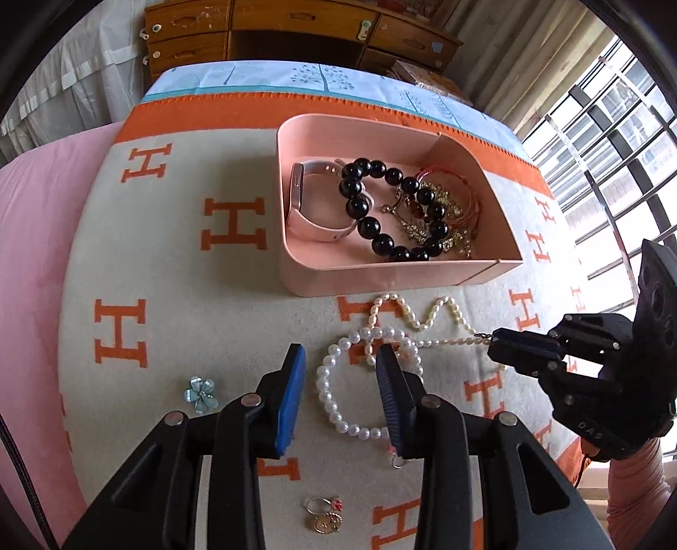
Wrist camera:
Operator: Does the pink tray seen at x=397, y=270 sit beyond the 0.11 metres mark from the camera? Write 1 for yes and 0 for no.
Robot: 1
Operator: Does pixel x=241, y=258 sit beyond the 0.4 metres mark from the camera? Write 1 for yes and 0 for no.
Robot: 0
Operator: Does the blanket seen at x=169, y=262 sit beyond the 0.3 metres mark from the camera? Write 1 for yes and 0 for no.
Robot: 0
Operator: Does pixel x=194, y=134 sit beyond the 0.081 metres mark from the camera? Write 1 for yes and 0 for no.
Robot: 1
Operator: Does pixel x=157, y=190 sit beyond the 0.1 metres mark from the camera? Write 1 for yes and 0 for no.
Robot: 1
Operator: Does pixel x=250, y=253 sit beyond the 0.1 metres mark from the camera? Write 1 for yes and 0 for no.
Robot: 1
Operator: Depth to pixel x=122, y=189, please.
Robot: 0.152 metres.
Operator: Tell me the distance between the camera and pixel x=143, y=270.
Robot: 0.140 metres.
